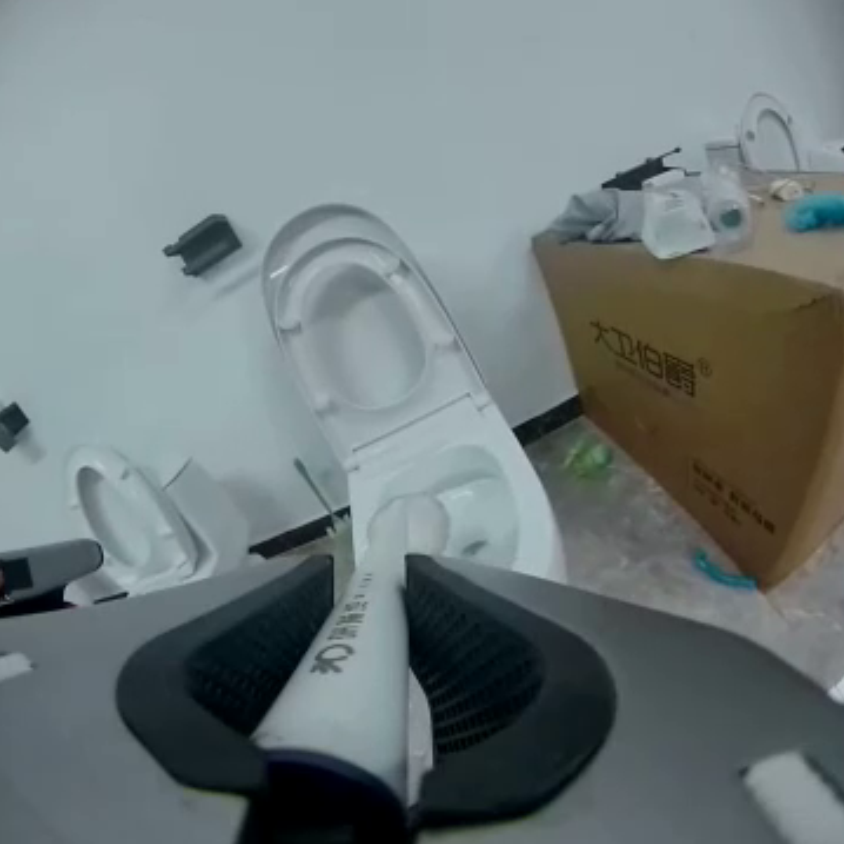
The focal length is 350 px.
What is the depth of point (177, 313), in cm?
97.5
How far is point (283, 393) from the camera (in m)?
1.084
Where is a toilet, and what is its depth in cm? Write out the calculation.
Location: (384, 370)
Edges: (326, 436), (480, 377)
Apparent size = sqrt((480 - 326)**2 + (436 - 377)**2) = 165 px
True size ~ 37.4 cm
Distance from the camera = focal length * true size / apparent size = 350 * 37.4 / 165 = 79.3 cm
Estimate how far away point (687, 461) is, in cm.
61.5
